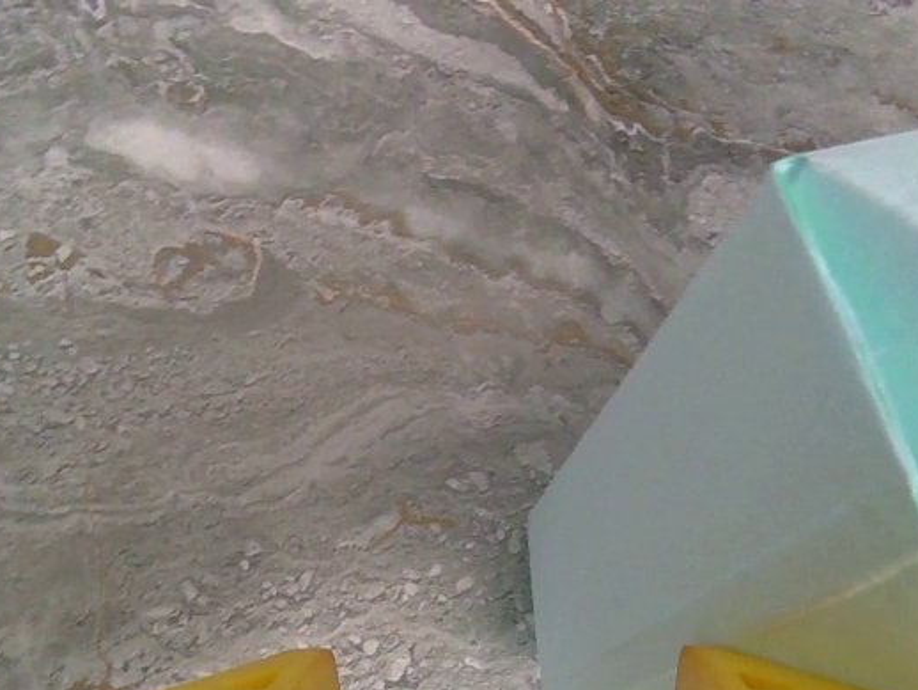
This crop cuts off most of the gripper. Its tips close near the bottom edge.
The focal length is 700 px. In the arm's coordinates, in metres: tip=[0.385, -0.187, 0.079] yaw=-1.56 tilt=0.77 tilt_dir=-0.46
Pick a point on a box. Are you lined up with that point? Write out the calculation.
Box: pixel (771, 499)
Going straight down, the gripper lands at: (389, 650)
Error right in the picture ~ 0.021 m
Error up in the picture ~ 0.023 m
Picture right, in the arm's axes = (cos(yaw), sin(yaw)) = (cos(-1.56), sin(-1.56)) = (0.011, -1.000)
Picture up, in the arm's axes = (-sin(yaw), cos(yaw)) = (1.000, 0.011)
Move = error right * picture right + error up * picture up = 0.021 * (0.011, -1.000) + 0.023 * (1.000, 0.011) = (0.023, -0.021) m
New position = tip + move = (0.385, -0.187) + (0.023, -0.021) = (0.408, -0.208) m
Distance to move = sqrt(0.023**2 + (-0.021)**2) = 0.031 m
Lined up (within 0.02 m)? 0.031 >= 0.02, so no
